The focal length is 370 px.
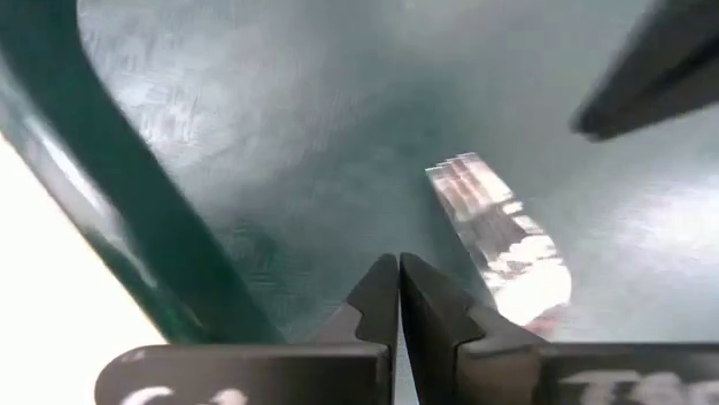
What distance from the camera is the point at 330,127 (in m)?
0.127

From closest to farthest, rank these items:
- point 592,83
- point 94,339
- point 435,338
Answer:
point 435,338 → point 94,339 → point 592,83

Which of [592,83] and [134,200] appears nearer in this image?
[134,200]

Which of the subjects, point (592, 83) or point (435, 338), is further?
point (592, 83)

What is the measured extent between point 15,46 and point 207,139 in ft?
0.170

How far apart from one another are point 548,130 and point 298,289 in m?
0.124

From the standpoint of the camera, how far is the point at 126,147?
0.107 meters

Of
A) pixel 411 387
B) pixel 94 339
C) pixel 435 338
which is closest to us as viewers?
pixel 435 338

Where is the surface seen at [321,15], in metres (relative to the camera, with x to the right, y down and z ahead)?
(-0.013, -0.064, 0.128)

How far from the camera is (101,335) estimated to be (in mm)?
104

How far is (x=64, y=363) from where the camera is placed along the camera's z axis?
10.1cm

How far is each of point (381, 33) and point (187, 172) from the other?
8.3 centimetres

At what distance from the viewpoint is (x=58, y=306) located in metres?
0.101

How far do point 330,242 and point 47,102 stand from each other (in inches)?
3.48

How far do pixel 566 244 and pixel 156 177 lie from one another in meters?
0.160

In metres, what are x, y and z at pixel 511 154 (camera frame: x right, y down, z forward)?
(0.063, -0.020, 0.152)

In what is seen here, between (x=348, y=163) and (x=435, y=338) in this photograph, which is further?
(x=348, y=163)

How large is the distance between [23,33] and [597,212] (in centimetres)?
21.5

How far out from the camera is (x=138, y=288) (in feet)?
0.347

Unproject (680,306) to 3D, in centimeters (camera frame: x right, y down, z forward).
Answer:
(16.2, 5.2, 18.3)

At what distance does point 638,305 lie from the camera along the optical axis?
17.4 centimetres

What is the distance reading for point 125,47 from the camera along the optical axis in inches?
4.24

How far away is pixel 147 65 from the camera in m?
0.109
